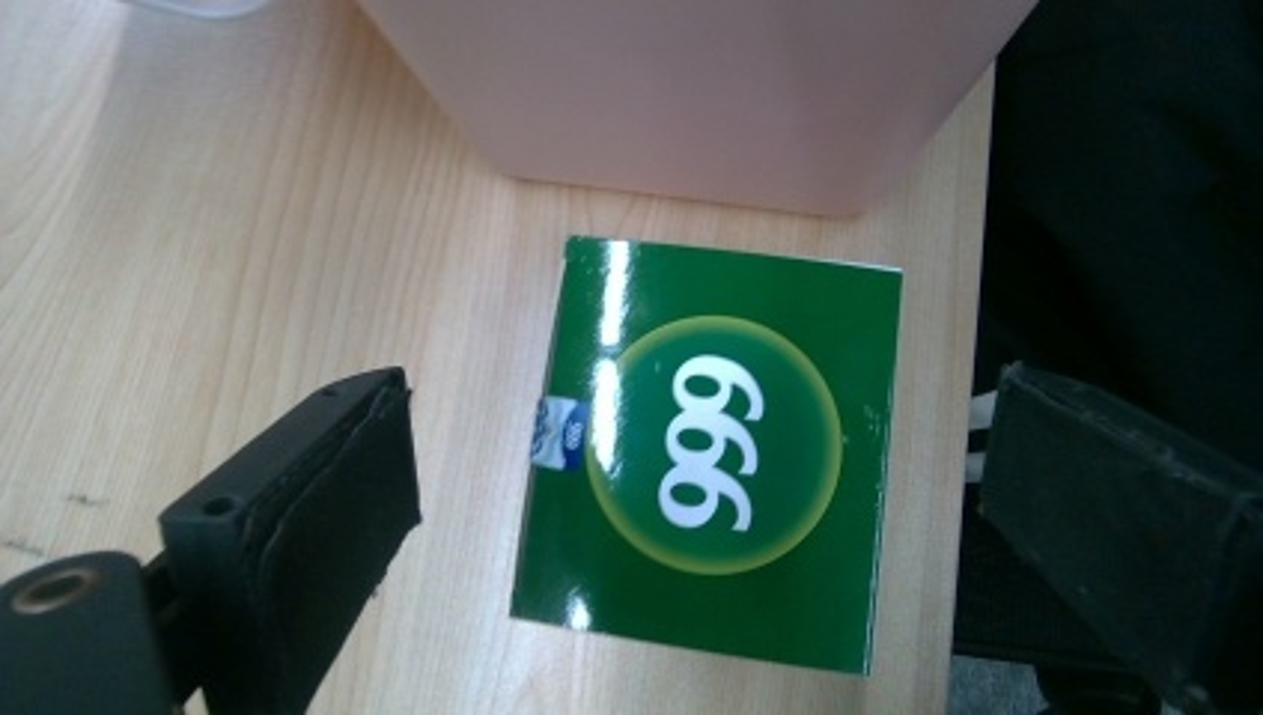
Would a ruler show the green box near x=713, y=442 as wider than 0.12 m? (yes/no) no
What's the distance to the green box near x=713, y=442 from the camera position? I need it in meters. 0.14
